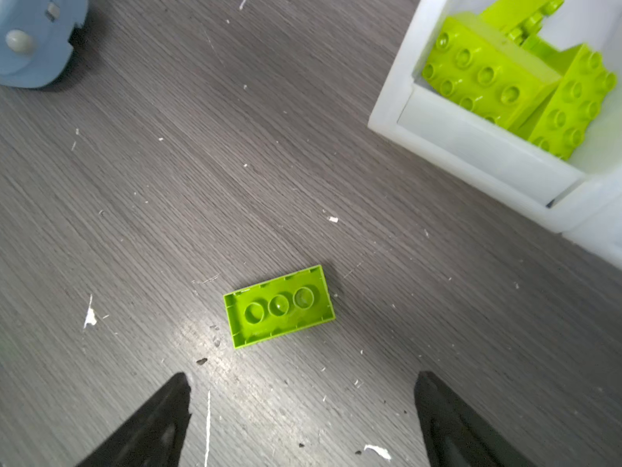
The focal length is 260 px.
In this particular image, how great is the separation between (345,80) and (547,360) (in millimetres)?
214

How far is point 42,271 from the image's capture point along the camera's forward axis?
0.603 feet

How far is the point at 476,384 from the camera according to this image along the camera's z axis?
15.9cm

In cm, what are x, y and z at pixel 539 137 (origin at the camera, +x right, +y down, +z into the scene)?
(12.4, -4.9, 14.6)

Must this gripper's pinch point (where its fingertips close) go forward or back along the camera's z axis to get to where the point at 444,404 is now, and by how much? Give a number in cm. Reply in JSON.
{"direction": "back", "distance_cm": 1.8}

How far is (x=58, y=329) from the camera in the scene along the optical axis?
17.7 cm

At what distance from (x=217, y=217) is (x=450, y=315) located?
0.165 m

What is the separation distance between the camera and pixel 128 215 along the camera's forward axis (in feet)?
0.613

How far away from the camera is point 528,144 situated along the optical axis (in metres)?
0.132

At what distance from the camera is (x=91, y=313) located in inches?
7.00

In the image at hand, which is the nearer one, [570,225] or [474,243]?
[570,225]

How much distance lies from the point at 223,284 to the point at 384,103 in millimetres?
142

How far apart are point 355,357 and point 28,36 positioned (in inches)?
11.48

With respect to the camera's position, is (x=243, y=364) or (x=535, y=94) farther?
(x=243, y=364)

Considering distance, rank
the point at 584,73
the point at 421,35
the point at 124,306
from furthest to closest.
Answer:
1. the point at 124,306
2. the point at 584,73
3. the point at 421,35

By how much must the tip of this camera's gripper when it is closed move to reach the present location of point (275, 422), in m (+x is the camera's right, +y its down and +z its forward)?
(-0.019, 0.059, 0.067)

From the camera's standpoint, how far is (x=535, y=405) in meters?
0.156

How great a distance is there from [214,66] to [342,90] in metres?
0.101

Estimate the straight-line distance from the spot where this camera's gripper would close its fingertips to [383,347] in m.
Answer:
0.087

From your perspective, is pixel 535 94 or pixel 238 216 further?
pixel 238 216

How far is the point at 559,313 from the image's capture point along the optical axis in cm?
16.3

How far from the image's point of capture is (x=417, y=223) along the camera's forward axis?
0.175 metres

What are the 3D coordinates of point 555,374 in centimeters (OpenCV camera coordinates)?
(14.5, 7.8, 15.8)

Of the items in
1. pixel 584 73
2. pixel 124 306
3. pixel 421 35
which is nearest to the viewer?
pixel 421 35

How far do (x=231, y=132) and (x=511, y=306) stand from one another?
0.710ft

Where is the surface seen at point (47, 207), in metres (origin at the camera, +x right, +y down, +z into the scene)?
(-0.197, -0.018, 0.191)

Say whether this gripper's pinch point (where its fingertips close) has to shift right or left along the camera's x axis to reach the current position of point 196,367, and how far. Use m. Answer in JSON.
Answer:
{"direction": "left", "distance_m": 0.072}
